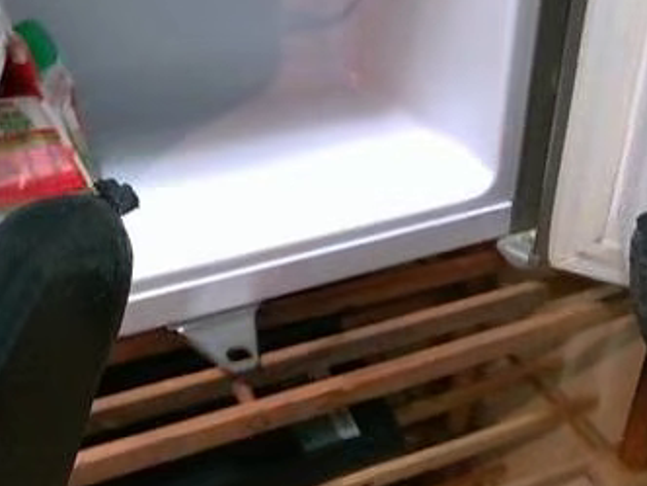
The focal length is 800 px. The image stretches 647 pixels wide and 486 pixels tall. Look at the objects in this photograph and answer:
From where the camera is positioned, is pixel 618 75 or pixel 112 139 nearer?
pixel 618 75

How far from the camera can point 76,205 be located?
0.293 feet

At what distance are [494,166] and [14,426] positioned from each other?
1.368 ft

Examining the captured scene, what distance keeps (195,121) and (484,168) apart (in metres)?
0.206

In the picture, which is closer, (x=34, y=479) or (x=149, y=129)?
(x=34, y=479)

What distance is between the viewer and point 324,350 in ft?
1.459

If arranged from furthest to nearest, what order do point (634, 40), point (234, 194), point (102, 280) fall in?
point (234, 194), point (634, 40), point (102, 280)

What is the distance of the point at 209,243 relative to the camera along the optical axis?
446mm

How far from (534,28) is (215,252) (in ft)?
0.684

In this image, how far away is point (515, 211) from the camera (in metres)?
0.478

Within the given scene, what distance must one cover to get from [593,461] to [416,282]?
0.937 feet

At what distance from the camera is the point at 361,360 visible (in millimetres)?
456

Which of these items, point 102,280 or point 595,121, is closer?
point 102,280

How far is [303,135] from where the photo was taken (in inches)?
21.81

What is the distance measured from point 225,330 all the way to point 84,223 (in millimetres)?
351

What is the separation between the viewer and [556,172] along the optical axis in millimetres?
438

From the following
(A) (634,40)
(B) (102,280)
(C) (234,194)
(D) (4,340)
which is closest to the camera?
(D) (4,340)

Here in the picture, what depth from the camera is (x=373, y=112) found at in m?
0.581

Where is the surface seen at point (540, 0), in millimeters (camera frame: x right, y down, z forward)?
(110, -122, 391)

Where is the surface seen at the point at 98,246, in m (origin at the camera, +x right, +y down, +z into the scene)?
(-0.025, 0.000, 0.088)

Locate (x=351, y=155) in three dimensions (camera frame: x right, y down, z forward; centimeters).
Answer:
(1.9, -5.9, 53.4)

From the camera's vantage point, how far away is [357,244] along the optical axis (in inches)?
17.84

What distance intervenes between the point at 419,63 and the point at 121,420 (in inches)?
11.75
